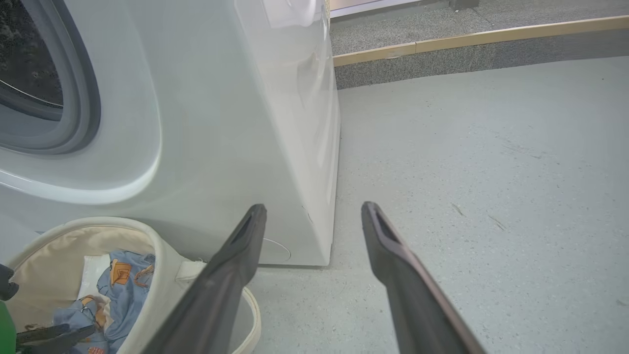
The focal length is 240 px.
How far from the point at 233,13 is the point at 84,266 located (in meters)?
0.495

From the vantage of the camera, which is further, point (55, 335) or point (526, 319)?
point (526, 319)

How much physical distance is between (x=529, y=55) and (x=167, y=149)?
98.4 centimetres

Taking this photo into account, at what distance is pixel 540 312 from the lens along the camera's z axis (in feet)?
1.054

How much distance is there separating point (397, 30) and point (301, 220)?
2.578 feet

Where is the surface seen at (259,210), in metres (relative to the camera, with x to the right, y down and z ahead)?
(-0.021, 0.014, 0.096)

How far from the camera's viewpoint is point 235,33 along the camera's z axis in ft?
0.474

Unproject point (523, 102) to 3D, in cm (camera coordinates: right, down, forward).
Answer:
(56.4, -19.8, 62.1)

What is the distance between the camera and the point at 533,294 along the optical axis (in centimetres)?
33.8

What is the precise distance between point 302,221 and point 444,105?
1.980 ft

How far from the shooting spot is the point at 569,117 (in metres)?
0.551

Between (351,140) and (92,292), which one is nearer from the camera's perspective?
(92,292)

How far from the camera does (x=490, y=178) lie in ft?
1.604

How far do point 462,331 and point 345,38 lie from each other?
919 mm

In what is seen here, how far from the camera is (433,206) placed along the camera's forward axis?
1.547 ft

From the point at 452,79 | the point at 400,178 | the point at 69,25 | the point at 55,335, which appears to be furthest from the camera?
the point at 452,79

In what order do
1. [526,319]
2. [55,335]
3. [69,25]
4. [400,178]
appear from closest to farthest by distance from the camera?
[69,25] < [55,335] < [526,319] < [400,178]

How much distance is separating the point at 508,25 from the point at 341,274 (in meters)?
0.836

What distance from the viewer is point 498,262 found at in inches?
14.89

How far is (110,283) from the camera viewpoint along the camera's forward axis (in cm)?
34.2

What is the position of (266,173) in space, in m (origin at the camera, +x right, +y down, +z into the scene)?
(-0.045, -0.003, 0.236)

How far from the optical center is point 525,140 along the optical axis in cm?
53.5

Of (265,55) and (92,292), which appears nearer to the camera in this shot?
(265,55)
